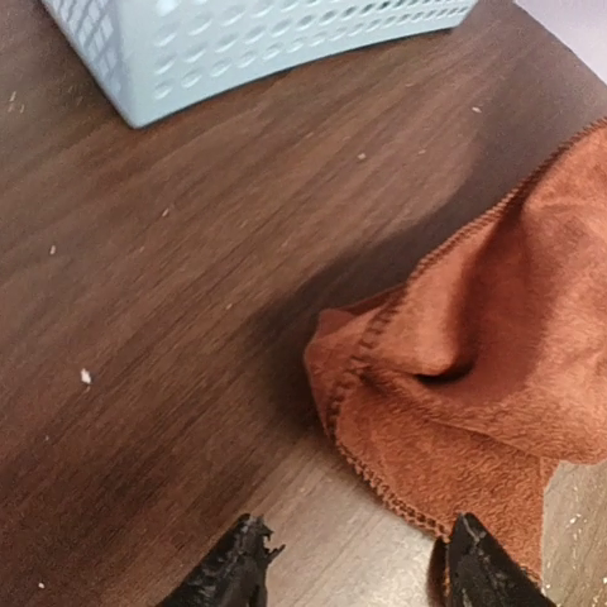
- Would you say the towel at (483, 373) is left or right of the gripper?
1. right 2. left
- 1.
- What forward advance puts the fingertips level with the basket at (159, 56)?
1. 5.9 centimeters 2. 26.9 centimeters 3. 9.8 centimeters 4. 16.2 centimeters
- 3.
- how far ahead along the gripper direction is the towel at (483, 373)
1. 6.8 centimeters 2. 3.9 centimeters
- 1.
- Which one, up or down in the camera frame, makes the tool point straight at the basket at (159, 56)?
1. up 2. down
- 1.
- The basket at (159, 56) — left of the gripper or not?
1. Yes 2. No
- 1.
